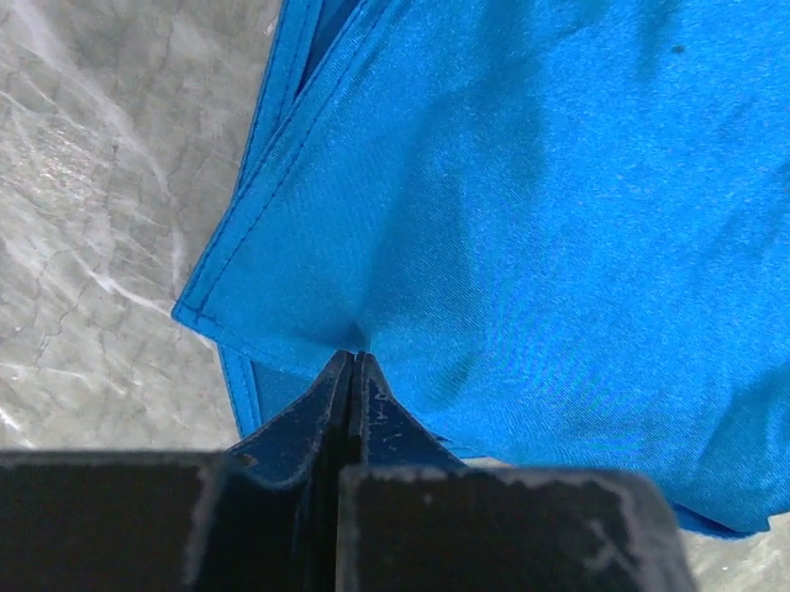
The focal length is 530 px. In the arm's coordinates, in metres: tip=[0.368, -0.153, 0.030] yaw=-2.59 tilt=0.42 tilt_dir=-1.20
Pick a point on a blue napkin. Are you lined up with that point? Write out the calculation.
Blue napkin: pixel (565, 206)
Spot straight below the gripper: (353, 331)
Error right in the image ≈ 0.061 m
Error up in the image ≈ 0.039 m
Image right, in the arm's axes = (cos(yaw), sin(yaw)) = (cos(-2.59), sin(-2.59)) = (-0.852, -0.524)
Image up, in the arm's axes = (-sin(yaw), cos(yaw)) = (0.524, -0.852)
Move = error right × image right + error up × image up = 0.061 × (-0.852, -0.524) + 0.039 × (0.524, -0.852) = (-0.032, -0.065) m
Goal = tip + move = (0.368, -0.153) + (-0.032, -0.065) = (0.336, -0.218) m
Distance to move = √((-0.032)² + (-0.065)²) = 0.072 m
Lined up (within 0.02 m)? 0.072 ≥ 0.02, so no
